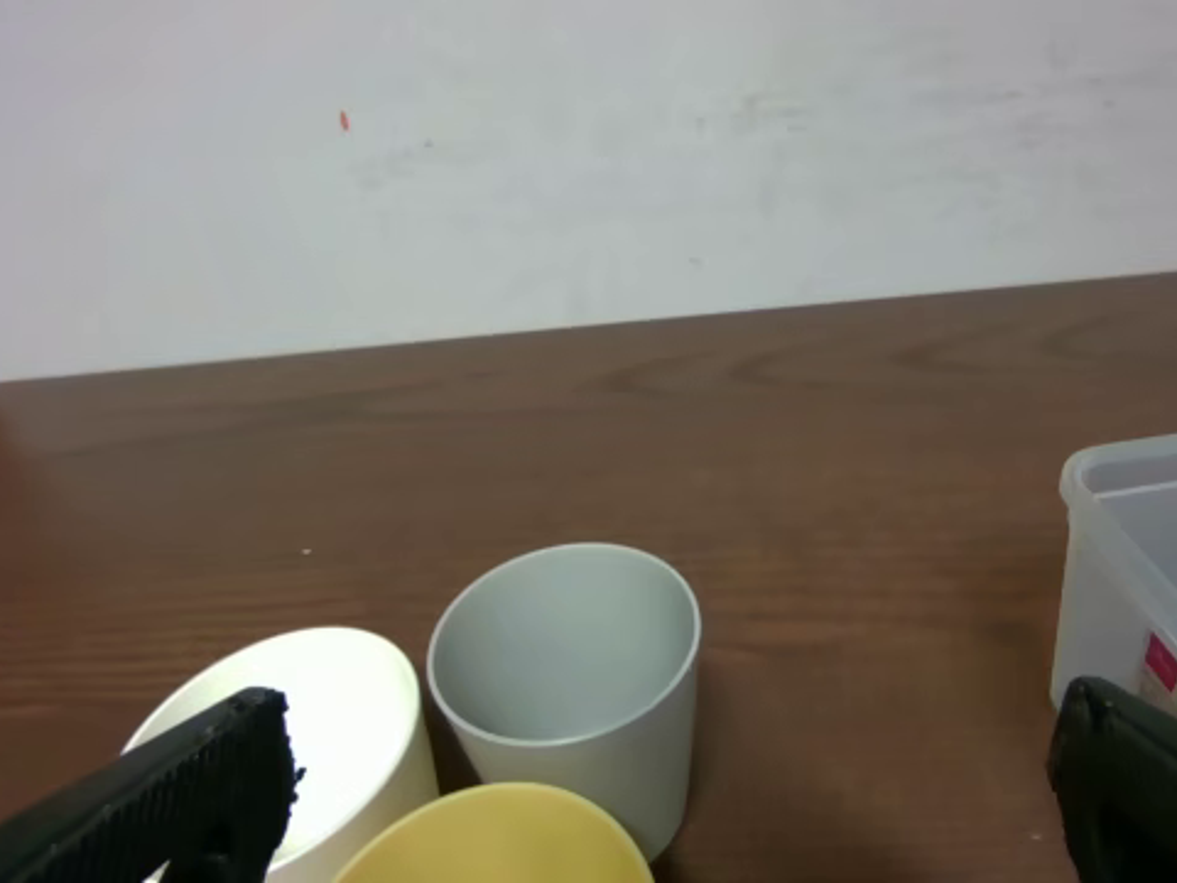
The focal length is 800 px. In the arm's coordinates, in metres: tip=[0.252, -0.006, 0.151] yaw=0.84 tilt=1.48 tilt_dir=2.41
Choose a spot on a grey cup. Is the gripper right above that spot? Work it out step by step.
Grey cup: pixel (565, 638)
Where the gripper would land: below the image
Offset right in the image ≈ -0.038 m
Offset up in the image ≈ 0.129 m
Image right, in the arm's axes = (cos(yaw), sin(yaw)) = (cos(0.84), sin(0.84)) = (0.667, 0.745)
Image up, in the arm's axes = (-sin(yaw), cos(yaw)) = (-0.745, 0.667)
Move = offset right · image right + offset up · image up = -0.038 · (0.667, 0.745) + 0.129 · (-0.745, 0.667) = (-0.121, 0.058) m
Target = tip + move = (0.252, -0.006) + (-0.121, 0.058) = (0.131, 0.052) m
Distance to move = √((-0.121)² + 0.058²) = 0.134 m
Lined up (within 0.02 m)? 0.134 ≥ 0.02, so no
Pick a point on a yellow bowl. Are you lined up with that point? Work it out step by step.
Yellow bowl: pixel (516, 832)
Where the gripper would land: below the image
Offset right in the image ≈ -0.038 m
Offset up in the image ≈ 0.045 m
Image right, in the arm's axes = (cos(yaw), sin(yaw)) = (cos(0.84), sin(0.84)) = (0.667, 0.745)
Image up, in the arm's axes = (-sin(yaw), cos(yaw)) = (-0.745, 0.667)
Move = offset right · image right + offset up · image up = -0.038 · (0.667, 0.745) + 0.045 · (-0.745, 0.667) = (-0.059, 0.002) m
Target = tip + move = (0.252, -0.006) + (-0.059, 0.002) = (0.193, -0.004) m
Distance to move = √((-0.059)² + 0.002²) = 0.059 m
Lined up (within 0.02 m)? 0.059 ≥ 0.02, so no
